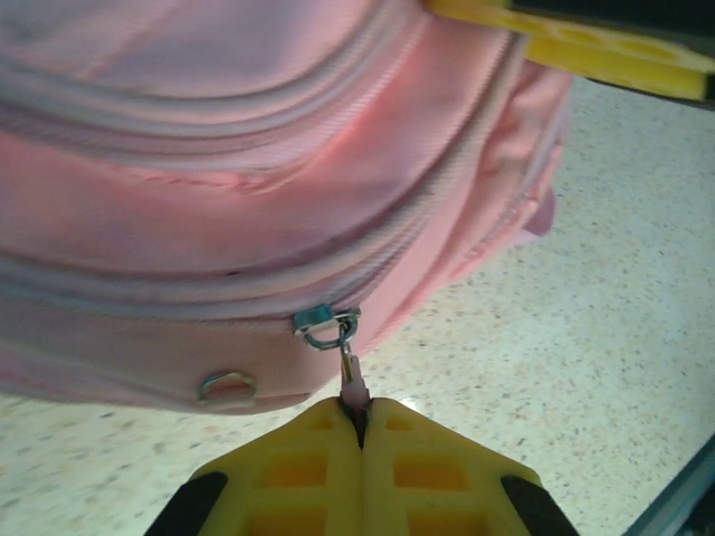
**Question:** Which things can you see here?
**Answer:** I can see a pink bag with zippers, a zipper pull, a metal ring and yellow gripper parts.

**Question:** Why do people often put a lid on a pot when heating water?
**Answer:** A lid keeps heat in, so the water boils sooner.

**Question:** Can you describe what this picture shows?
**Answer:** Yellow gripper jaws are holding the zipper pull of a pink bag that sits on a speckled, light-coloured surface.

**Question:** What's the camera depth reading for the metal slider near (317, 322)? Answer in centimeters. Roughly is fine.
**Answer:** Approximately 15 cm

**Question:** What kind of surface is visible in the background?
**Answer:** A pale, speckled surface

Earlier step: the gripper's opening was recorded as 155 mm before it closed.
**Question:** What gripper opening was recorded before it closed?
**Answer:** The recorded opening was 155 mm.

